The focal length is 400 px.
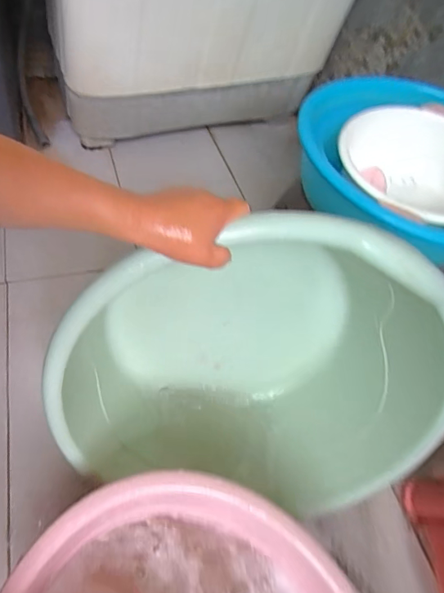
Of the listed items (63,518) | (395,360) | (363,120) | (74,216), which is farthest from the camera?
(363,120)

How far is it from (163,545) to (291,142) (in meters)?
0.940

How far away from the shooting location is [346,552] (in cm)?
69.2

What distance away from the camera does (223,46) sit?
81.3cm

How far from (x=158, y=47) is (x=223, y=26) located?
140mm

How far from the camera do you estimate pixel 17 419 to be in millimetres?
642

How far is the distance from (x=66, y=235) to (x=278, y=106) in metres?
0.641

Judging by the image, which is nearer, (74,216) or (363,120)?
(74,216)

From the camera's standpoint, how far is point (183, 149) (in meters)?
1.056

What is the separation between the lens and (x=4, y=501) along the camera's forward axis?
0.587 meters

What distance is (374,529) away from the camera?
0.719 metres

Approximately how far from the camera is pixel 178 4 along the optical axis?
0.686 meters

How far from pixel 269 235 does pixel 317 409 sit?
354mm

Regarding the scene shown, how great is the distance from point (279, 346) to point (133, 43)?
0.663 m

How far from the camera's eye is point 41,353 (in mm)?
694

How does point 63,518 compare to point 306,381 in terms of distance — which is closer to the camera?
point 63,518

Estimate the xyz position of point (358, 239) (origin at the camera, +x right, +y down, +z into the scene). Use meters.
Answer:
(0.119, -0.060, 0.413)

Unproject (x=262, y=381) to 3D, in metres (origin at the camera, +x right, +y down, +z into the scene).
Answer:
(0.048, 0.123, 0.703)

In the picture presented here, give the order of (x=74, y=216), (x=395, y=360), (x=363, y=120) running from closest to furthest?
(x=74, y=216) < (x=395, y=360) < (x=363, y=120)

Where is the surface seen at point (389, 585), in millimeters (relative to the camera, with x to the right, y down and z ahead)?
(198, 367, 684)

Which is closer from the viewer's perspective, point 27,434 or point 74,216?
point 74,216

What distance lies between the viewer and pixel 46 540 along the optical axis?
17.53 inches

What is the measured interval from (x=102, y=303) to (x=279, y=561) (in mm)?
380
